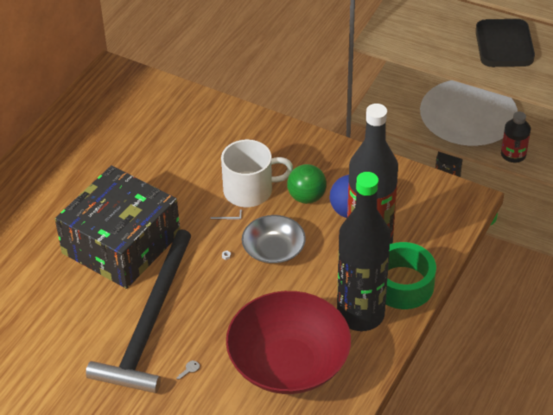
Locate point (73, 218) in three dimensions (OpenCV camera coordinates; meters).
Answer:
(-0.324, 0.017, 2.125)

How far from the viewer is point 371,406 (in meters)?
1.976

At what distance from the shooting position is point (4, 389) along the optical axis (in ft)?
6.588

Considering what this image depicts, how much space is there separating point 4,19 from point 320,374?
0.792 m

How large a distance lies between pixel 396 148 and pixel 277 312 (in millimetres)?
1635

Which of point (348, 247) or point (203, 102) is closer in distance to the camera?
point (348, 247)

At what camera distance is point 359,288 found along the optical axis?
6.546 ft

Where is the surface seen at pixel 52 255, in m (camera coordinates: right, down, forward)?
(-0.369, 0.079, 2.188)

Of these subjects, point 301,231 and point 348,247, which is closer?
point 348,247

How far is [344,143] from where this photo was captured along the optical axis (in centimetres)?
235.6

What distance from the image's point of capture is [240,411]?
197.4cm

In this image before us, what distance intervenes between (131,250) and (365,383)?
1.388ft

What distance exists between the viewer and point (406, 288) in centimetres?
206.7

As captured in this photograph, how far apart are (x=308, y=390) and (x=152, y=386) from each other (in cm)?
23.5

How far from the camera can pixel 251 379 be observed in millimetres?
1947

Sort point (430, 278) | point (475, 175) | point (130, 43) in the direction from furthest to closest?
point (130, 43) > point (475, 175) > point (430, 278)

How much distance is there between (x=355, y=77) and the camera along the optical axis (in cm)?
385.0
